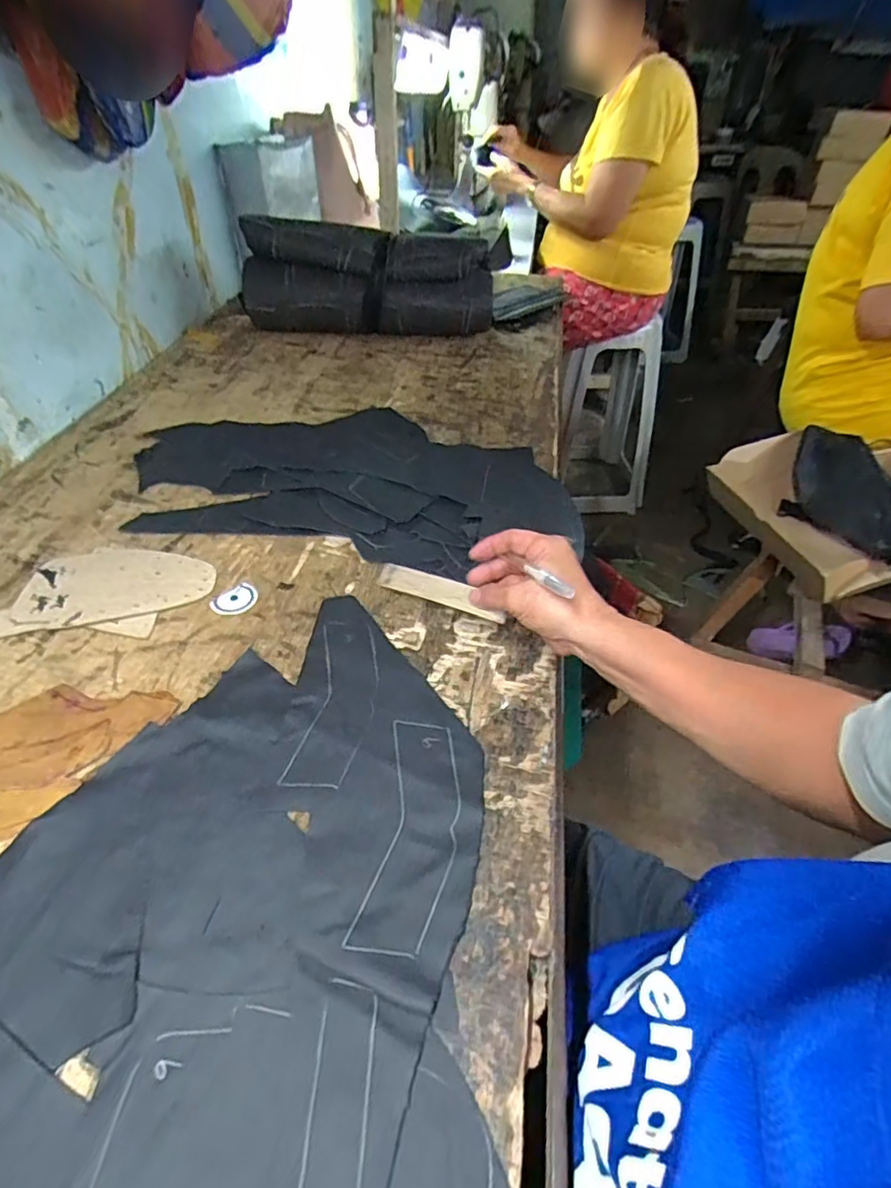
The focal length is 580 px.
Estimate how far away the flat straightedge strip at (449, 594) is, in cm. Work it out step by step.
Edge pixels: (379, 576), (505, 616)
Actual size ~ 11.2 cm
Size in pixels = sqrt((505 - 379)**2 + (616 - 576)**2) = 132 px
Distance = focal length * actual size / size in pixels = 580 * 11.2 / 132 = 49.2 cm
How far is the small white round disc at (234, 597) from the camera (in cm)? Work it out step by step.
Edge pixels: (214, 612), (257, 590)
Actual size ~ 4.3 cm
Size in pixels = sqrt((257 - 214)**2 + (612 - 590)**2) = 48 px
Distance = focal length * actual size / size in pixels = 580 * 4.3 / 48 = 52.0 cm
